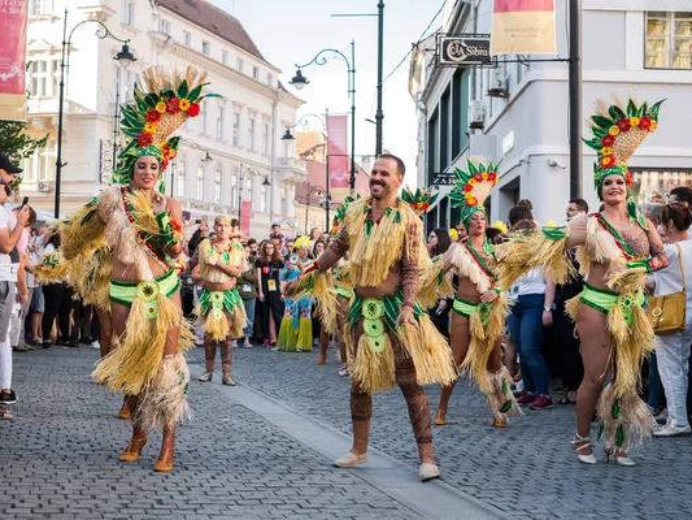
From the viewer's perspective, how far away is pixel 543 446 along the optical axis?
8455 mm

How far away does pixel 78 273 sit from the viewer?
9223 mm

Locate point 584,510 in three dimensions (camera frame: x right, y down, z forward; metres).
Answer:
(1.37, 1.43, 6.06)

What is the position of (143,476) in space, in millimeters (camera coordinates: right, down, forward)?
(-1282, 1369, 6653)

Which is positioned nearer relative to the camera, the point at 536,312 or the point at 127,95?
the point at 536,312

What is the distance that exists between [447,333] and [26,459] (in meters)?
9.54

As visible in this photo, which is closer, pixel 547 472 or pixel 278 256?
pixel 547 472

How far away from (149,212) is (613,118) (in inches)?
142

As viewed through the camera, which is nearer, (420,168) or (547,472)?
(547,472)

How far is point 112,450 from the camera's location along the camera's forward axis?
7612 millimetres

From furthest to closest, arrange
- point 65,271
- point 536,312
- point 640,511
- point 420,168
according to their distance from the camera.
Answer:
point 420,168
point 536,312
point 65,271
point 640,511

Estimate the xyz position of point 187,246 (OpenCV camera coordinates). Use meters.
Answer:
(-2.96, -0.26, 19.68)

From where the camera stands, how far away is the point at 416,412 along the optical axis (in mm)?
7102

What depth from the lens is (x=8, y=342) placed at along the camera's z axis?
31.2 ft

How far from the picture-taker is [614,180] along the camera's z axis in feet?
25.3

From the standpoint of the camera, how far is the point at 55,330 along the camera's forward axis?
1987 cm

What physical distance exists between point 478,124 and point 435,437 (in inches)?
754

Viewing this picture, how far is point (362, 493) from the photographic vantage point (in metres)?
6.36

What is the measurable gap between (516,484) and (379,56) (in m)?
19.7

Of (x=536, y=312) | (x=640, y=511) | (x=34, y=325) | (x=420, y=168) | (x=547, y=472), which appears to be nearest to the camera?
(x=640, y=511)

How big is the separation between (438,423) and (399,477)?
276 centimetres

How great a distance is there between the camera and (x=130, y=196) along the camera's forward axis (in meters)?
7.19

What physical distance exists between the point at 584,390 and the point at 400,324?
63.6 inches
